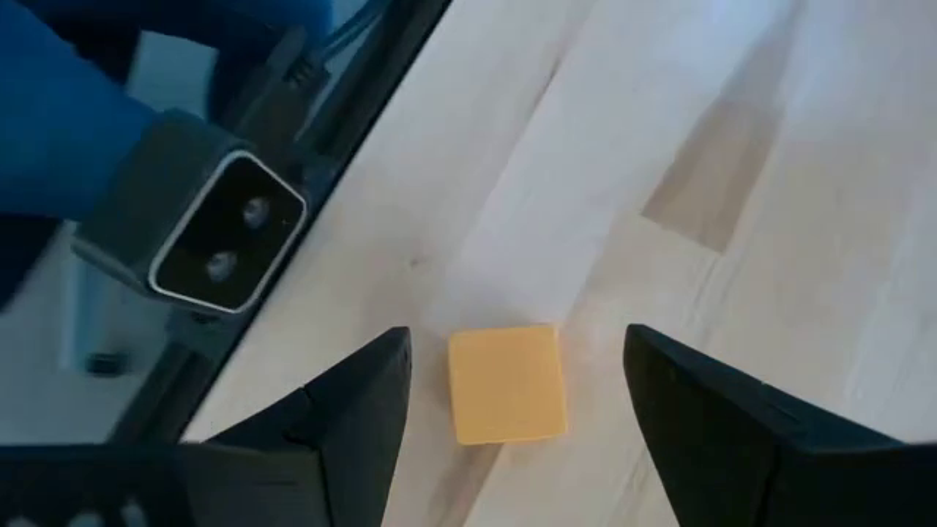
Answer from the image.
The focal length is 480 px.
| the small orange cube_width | 1.2 inches. |
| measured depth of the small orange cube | 5.0 inches. |
